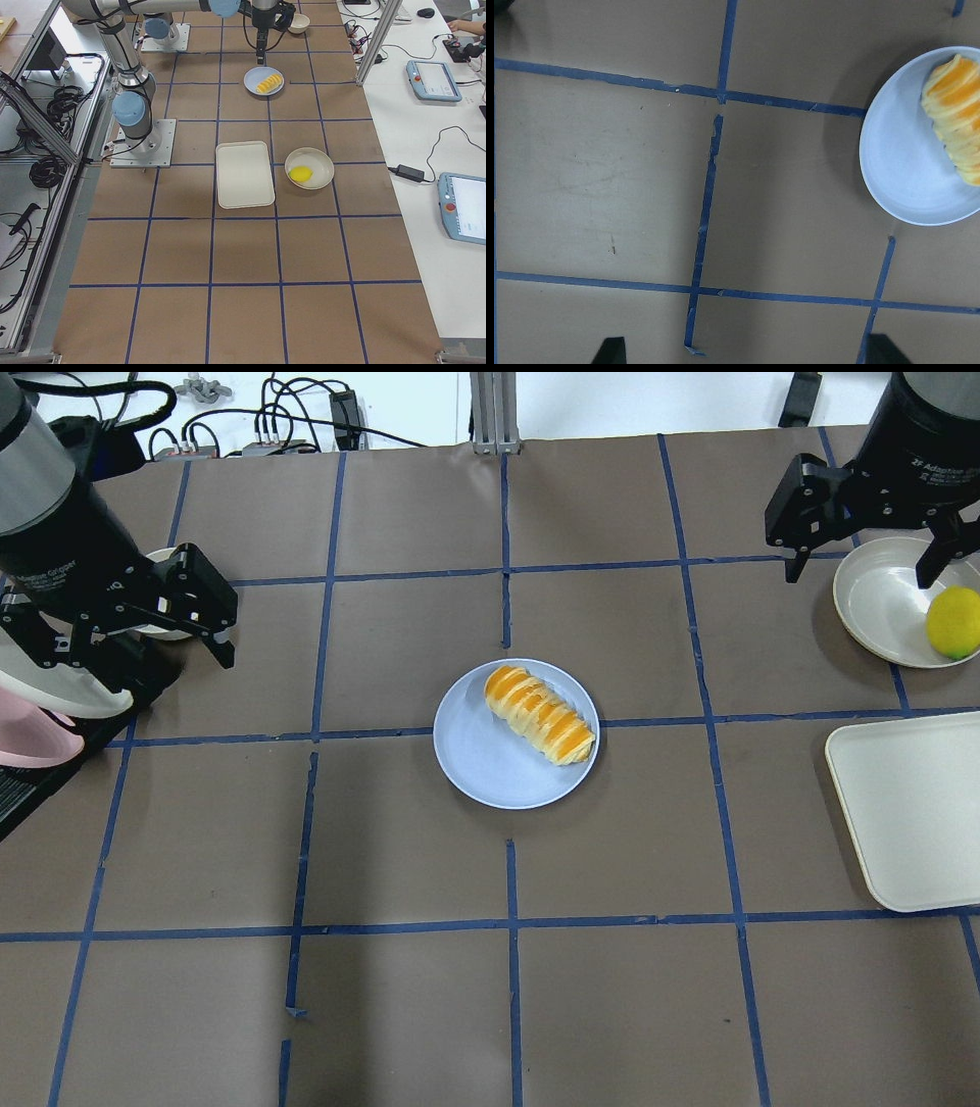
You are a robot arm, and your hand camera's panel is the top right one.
Along the gripper's pointing direction, would the plate located at x=904, y=176 lie beyond a 30 inches advance? Answer yes or no.
no

If the end effector should aim straight at the plate located at x=904, y=176, what in-plane move is needed, in inches? Tell me briefly.
It needs 8.6 inches to the right and 2.2 inches up.

